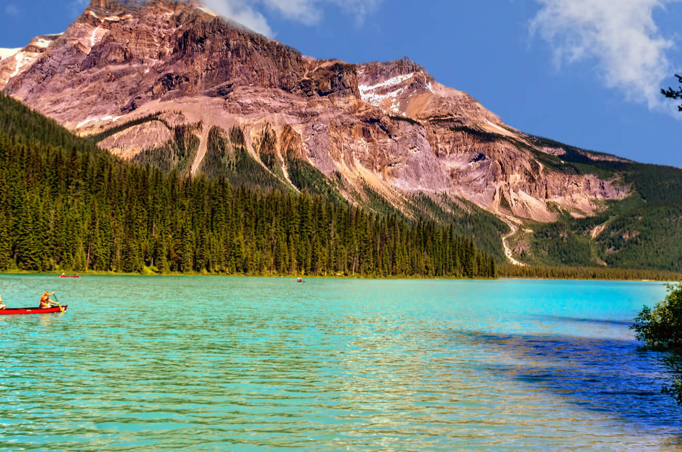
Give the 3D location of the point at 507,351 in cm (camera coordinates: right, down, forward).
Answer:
(1111, 834, 4272)

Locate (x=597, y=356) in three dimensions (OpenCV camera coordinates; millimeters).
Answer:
(16692, 8506, 41876)

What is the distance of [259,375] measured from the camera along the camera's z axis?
30.2 metres

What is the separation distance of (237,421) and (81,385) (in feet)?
29.9

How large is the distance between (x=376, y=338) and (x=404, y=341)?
8.06ft

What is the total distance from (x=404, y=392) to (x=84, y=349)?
66.6 ft

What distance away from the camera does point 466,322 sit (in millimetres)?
64787

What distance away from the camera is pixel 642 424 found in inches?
896

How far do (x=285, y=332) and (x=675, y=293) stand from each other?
3000 centimetres

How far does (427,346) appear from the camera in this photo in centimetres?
4344

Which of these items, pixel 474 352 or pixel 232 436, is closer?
pixel 232 436

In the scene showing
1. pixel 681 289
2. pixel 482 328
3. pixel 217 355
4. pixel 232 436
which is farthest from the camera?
pixel 482 328

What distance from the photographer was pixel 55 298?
79.3 metres

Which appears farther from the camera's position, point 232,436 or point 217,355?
point 217,355

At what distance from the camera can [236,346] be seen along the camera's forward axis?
4000 cm

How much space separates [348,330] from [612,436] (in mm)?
33512

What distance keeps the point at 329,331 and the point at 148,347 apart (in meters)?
17.1

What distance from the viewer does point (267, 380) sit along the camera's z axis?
28.8 meters

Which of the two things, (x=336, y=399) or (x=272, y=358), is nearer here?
(x=336, y=399)

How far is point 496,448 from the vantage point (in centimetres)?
1868

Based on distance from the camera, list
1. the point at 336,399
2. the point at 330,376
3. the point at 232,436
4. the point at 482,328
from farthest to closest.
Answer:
1. the point at 482,328
2. the point at 330,376
3. the point at 336,399
4. the point at 232,436

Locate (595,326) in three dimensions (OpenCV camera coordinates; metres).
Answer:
(26.18, 10.44, 66.24)

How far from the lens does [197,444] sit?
18.3 m
